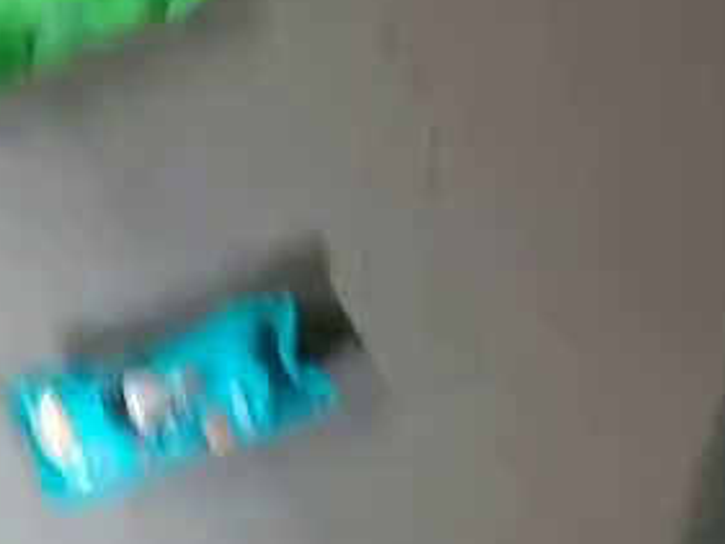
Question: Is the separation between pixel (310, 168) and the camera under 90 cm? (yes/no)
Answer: yes

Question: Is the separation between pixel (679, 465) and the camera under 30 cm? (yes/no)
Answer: no

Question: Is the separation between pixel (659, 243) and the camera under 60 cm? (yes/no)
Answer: yes

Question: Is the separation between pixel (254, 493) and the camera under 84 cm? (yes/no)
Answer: yes

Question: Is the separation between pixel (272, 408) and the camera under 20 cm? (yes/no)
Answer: no

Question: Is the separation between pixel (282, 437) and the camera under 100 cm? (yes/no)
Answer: yes

